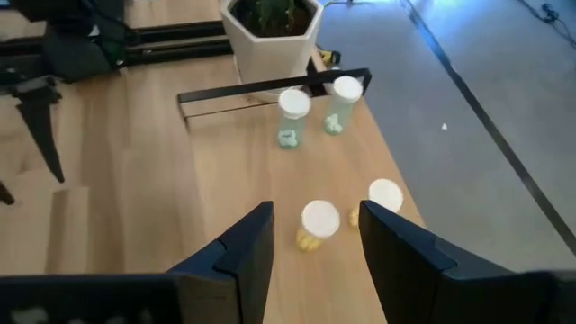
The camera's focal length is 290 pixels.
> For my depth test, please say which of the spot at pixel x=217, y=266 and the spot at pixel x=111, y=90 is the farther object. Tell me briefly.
The spot at pixel x=111, y=90 lies farther out.
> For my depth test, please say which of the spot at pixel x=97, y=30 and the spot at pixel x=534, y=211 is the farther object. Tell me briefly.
The spot at pixel x=534, y=211 lies farther out.
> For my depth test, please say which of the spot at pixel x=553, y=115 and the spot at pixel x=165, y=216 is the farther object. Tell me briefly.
The spot at pixel x=553, y=115 lies farther out.
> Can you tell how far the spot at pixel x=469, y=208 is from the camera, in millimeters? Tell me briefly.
I'd estimate 1370 millimetres.
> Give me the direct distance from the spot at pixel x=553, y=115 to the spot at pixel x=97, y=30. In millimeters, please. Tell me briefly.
approx 2252 millimetres
